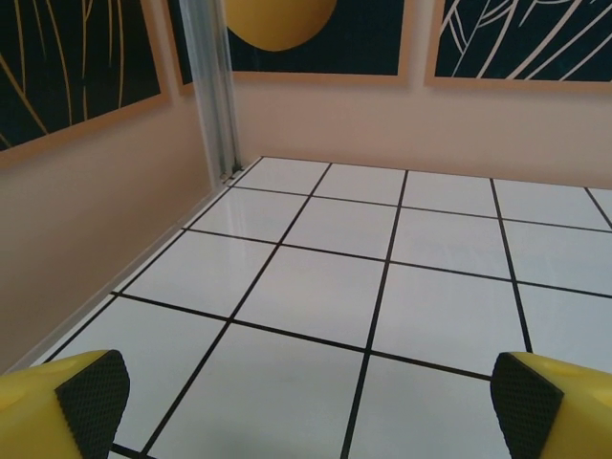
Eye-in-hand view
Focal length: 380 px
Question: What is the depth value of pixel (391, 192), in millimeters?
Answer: ~434 mm.

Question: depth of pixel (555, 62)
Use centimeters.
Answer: ~39.0 cm.

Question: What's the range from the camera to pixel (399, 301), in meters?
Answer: ~0.284 m.

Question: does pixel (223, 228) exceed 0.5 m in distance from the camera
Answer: Nope.

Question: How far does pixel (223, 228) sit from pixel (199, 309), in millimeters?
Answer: ~116 mm.

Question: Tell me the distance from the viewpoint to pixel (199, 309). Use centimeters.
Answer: ~28.5 cm.

